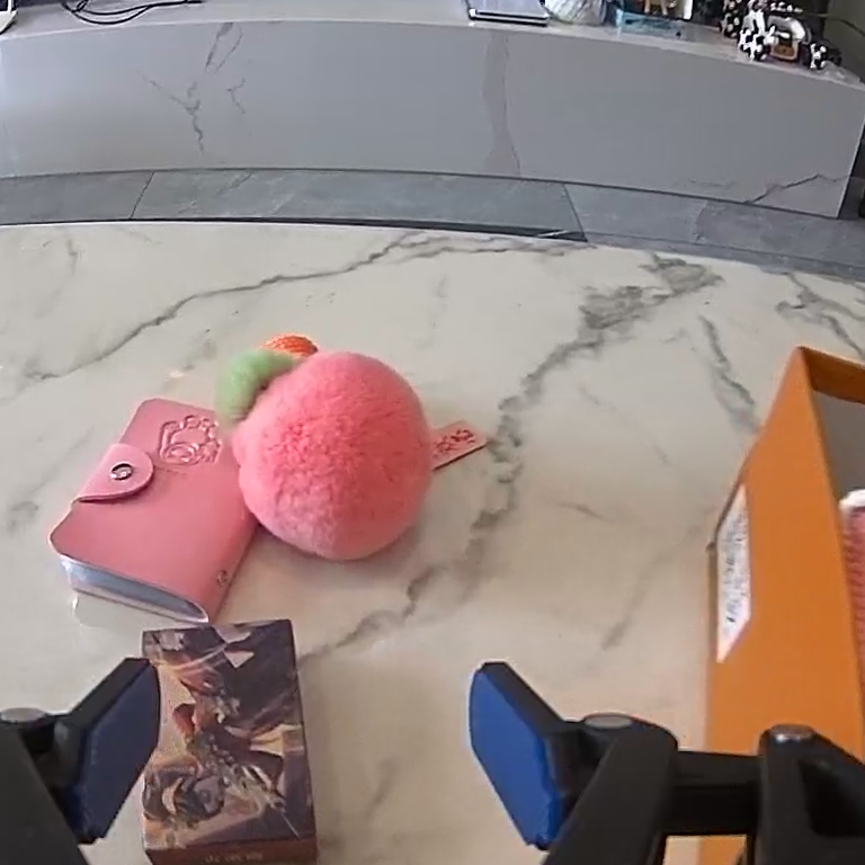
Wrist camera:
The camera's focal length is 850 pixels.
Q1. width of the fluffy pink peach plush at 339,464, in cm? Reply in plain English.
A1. The real width of the fluffy pink peach plush at 339,464 is roughly 8 cm.

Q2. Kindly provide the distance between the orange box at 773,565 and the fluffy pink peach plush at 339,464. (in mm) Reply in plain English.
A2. The 3D distance between the orange box at 773,565 and the fluffy pink peach plush at 339,464 comes to 160 mm.

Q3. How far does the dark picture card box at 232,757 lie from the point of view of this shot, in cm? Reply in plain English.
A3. In camera coordinates, the dark picture card box at 232,757 has a depth of 26 cm.

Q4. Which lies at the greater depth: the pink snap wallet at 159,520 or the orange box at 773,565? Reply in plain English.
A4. Ranking the pink snap wallet at 159,520 and the orange box at 773,565 by depth, the farther comes out as the pink snap wallet.

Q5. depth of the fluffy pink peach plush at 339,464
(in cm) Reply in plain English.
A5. In this image, the depth of the fluffy pink peach plush at 339,464 is roughly 31 cm.

